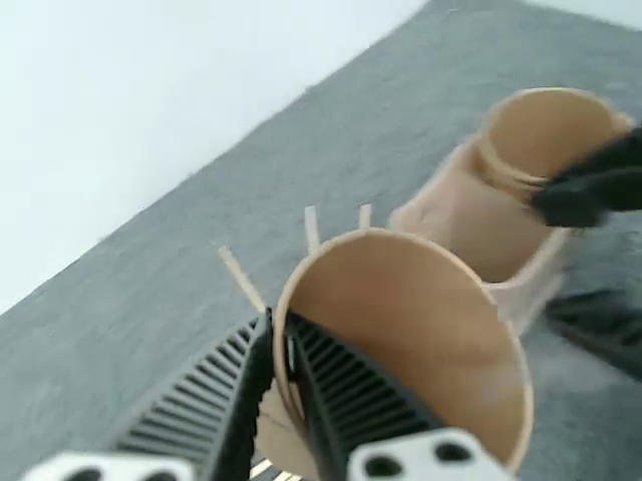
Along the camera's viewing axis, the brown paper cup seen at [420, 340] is 15.9 centimeters out.
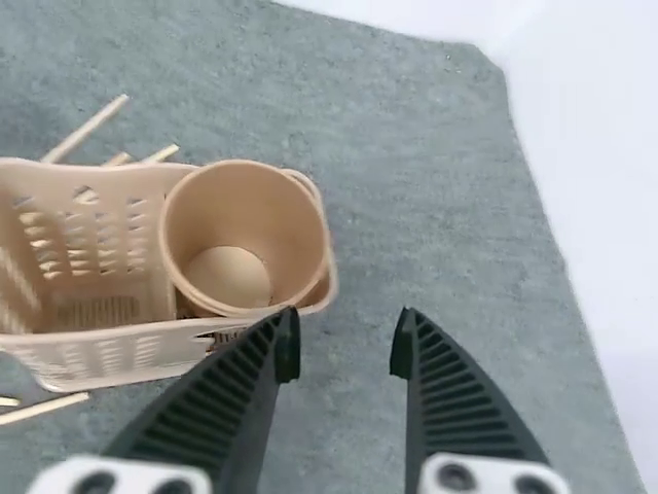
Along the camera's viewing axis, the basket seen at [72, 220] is 23.4 centimeters out.
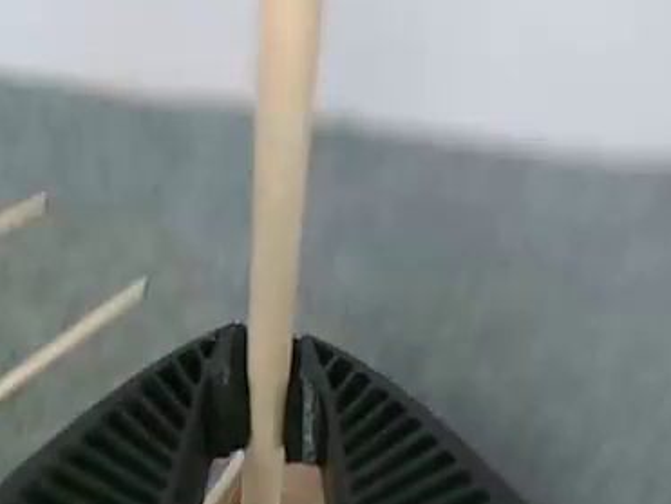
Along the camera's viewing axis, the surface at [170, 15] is 46.7 centimeters out.
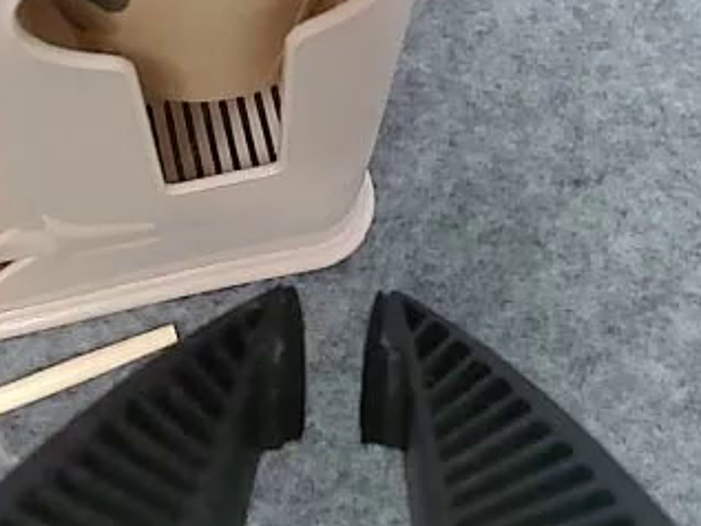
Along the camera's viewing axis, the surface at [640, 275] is 25.2 centimeters out.
